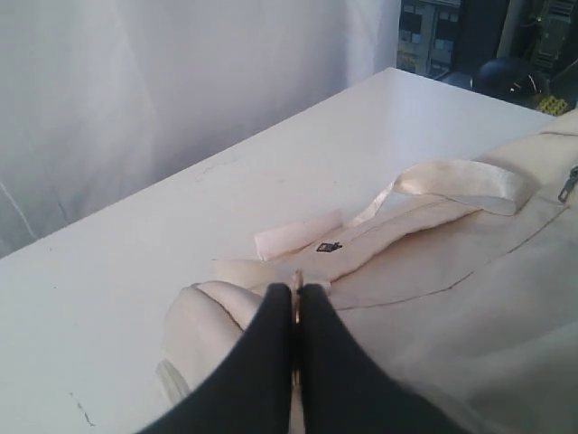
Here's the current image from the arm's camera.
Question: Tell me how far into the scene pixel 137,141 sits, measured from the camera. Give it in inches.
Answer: Looks like 24.8 inches.

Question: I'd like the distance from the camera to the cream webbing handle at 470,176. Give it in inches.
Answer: 16.8 inches, roughly.

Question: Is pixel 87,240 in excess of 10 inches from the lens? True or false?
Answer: true

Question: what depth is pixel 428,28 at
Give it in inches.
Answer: 86.1 inches from the camera.

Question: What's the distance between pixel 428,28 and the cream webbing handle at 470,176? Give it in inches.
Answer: Close to 78.8 inches.

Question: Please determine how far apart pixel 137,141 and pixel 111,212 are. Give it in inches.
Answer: Best guess: 4.2 inches.

